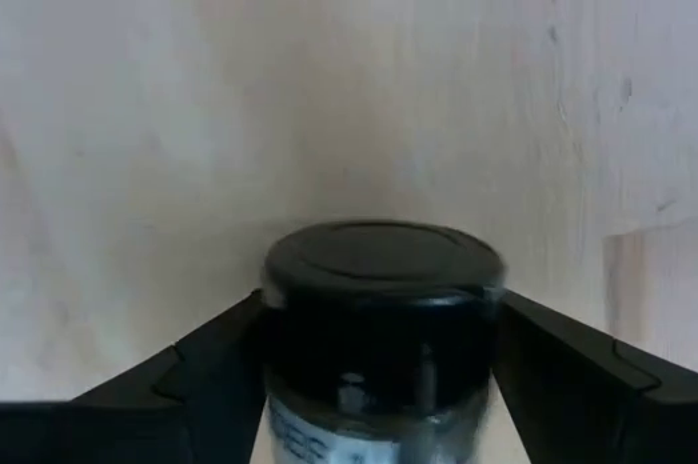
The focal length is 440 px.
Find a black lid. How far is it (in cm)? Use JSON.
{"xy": [383, 288], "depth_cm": 7.6}
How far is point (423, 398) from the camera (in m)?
0.07
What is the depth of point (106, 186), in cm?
9.9
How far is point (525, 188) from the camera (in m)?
0.10
